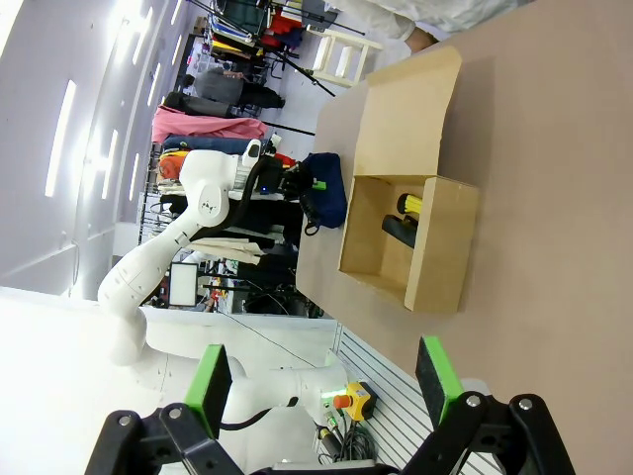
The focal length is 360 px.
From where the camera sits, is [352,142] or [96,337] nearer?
[352,142]

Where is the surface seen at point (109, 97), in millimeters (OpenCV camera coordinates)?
(-2657, -1874, 3776)

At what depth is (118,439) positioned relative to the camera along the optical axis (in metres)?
0.089

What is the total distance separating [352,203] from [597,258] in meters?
0.436

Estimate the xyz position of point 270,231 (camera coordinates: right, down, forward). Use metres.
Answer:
(-0.276, -0.079, 2.085)

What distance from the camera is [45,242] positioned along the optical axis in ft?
8.710

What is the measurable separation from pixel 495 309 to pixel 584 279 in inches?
5.38

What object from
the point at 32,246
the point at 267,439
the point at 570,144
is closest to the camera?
the point at 570,144

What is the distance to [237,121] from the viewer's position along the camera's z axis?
2001 millimetres

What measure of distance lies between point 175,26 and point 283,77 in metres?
2.914

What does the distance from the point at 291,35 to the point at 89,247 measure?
12.456ft

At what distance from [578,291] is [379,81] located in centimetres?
48.4

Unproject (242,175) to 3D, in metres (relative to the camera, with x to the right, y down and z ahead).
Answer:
(-0.174, -0.160, 0.812)

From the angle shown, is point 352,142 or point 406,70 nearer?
point 406,70

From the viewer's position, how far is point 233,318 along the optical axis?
2018 mm

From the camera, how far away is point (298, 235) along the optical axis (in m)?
2.150

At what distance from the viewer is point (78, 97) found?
9.160 feet

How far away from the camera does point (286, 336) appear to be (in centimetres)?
195.8

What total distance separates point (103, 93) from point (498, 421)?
468.9cm

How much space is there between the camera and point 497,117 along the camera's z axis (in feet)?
1.438

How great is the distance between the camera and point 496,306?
0.423m

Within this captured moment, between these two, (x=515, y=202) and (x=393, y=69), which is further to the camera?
(x=393, y=69)

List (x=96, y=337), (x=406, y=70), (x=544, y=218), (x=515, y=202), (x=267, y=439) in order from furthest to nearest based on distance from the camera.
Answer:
(x=267, y=439) > (x=96, y=337) > (x=406, y=70) > (x=515, y=202) > (x=544, y=218)
